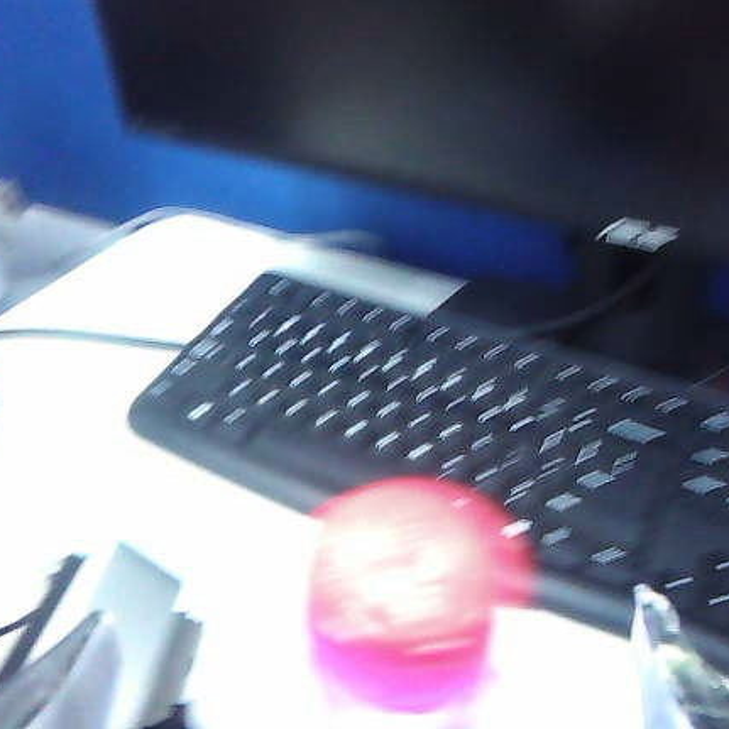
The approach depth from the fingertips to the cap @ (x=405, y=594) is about 0.010 m.
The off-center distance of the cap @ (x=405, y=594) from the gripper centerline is 0.003 m right.
